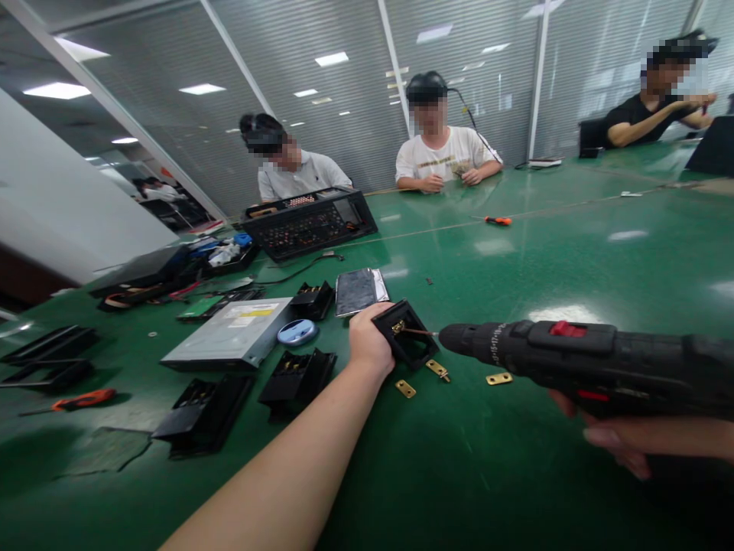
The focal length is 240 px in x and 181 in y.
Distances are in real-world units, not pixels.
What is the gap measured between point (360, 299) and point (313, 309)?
9.5 cm

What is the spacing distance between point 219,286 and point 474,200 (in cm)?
145.6

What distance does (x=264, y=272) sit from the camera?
79.5cm

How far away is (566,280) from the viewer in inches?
14.08

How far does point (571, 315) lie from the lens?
0.292m

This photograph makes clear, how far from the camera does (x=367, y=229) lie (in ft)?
2.739

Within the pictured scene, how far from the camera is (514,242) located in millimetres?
2733

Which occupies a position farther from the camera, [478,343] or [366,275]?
[366,275]

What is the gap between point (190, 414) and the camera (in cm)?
30.7

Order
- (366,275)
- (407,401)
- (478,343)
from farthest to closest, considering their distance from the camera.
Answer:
(366,275) > (407,401) > (478,343)

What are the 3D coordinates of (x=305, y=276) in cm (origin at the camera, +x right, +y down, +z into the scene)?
(-15.7, 0.7, 68.2)

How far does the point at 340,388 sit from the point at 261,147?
1512mm

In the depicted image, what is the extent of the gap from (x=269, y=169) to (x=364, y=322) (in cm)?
156.1

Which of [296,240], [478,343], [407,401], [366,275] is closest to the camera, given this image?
[478,343]

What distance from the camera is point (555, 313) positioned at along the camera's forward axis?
0.305 m

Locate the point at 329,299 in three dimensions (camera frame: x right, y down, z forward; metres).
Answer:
(-0.071, 0.067, 0.507)

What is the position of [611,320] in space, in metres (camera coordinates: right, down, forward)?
(0.337, 0.082, 0.267)

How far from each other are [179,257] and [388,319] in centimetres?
102.2

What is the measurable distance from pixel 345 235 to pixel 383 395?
0.666 meters

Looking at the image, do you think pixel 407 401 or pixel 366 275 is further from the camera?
pixel 366 275

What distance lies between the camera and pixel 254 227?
741 mm

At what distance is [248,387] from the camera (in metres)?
0.368
